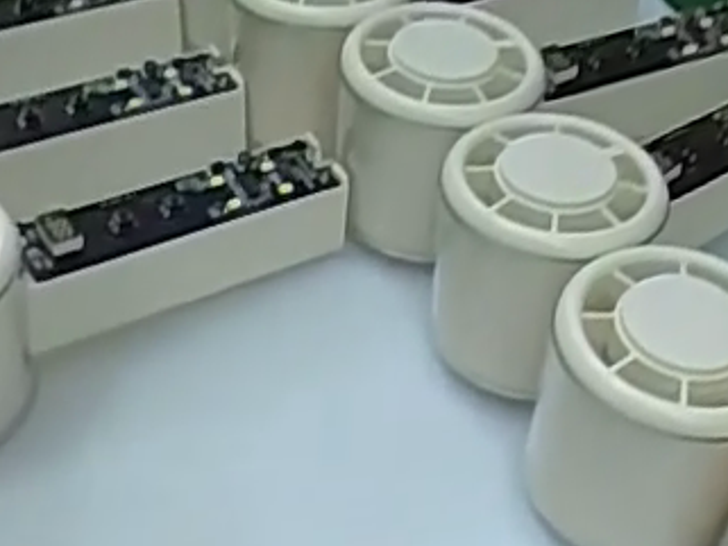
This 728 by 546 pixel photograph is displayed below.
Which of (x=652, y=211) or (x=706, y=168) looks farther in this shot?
(x=706, y=168)

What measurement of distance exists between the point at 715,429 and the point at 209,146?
17.5 cm

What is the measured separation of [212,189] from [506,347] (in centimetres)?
9.7

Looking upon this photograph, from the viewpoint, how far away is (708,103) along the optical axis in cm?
40.1

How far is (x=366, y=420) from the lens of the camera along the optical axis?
349 millimetres

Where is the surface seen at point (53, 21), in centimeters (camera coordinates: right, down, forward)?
(-9.9, -8.1, 43.5)

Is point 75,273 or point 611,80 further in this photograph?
point 611,80

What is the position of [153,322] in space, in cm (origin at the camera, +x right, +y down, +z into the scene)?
(-5.9, 1.4, 37.9)

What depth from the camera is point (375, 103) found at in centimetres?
37.3

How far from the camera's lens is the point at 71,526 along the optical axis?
0.341 metres

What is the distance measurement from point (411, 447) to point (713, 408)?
0.300 ft

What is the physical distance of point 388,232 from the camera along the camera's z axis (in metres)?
0.395

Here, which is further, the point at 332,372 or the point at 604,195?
the point at 332,372

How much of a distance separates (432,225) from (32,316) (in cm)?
11.2

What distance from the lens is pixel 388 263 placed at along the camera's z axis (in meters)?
0.399

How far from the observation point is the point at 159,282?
1.211 feet

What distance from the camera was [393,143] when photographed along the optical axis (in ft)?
1.204

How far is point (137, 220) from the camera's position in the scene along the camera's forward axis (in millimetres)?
363

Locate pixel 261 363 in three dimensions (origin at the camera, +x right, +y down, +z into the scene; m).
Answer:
(-0.028, 0.025, 0.371)

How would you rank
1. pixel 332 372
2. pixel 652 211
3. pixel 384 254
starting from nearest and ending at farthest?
1. pixel 652 211
2. pixel 332 372
3. pixel 384 254

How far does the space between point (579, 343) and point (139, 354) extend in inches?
5.59

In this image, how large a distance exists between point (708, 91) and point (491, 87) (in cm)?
7.9

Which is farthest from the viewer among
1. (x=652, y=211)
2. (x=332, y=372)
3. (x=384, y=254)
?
(x=384, y=254)
